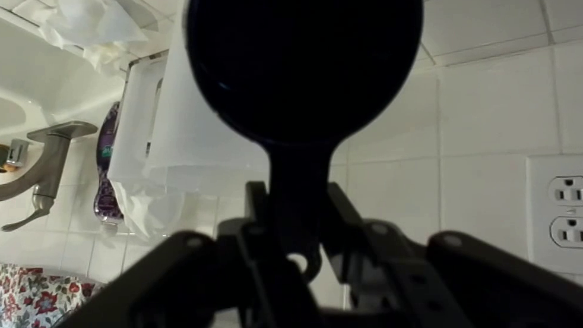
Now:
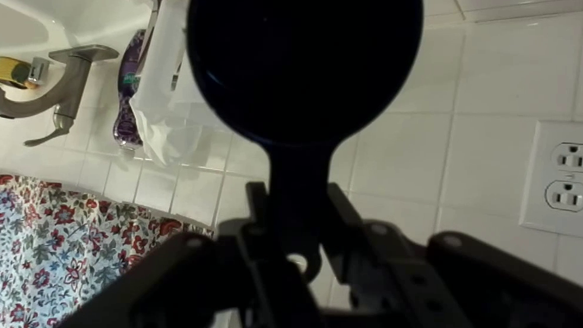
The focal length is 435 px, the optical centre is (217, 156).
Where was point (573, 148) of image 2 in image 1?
[568, 182]
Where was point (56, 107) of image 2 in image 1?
[35, 187]
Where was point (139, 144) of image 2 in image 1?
[121, 218]
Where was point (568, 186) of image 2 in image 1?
[572, 222]
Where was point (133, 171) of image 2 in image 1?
[119, 248]
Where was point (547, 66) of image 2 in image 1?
[525, 102]
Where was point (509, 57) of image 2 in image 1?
[486, 97]
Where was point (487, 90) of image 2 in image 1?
[470, 130]
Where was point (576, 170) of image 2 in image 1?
[577, 204]
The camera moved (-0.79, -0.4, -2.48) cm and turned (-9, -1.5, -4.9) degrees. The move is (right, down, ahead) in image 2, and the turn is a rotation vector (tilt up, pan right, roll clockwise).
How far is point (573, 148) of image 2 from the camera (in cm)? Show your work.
In image 1: (568, 182)
Lens distortion: small
With the camera's turn undone = (568, 182) rotated by (9, 1.5, 4.9) degrees = (586, 144)
Shift in x = 586 - 573 = 13 px
Pixels from centre = 586 - 217 = 369 px
Depth = (focal length · move right - pixels from centre · move ahead) / shift = (435 · (-0.79) - 369 · (-2.48)) / 13 = (-343.65 - (-915.12)) / 13 = 571.47 / 13 = 44.0 cm
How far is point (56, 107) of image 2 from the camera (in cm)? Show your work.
In image 1: (35, 187)
Lens distortion: small
With the camera's turn undone = (35, 187) rotated by (9, 1.5, 4.9) degrees = (49, 104)
Shift in x = 49 - 56 = -7 px, too small to triangulate
Depth ≈ 94.6 cm
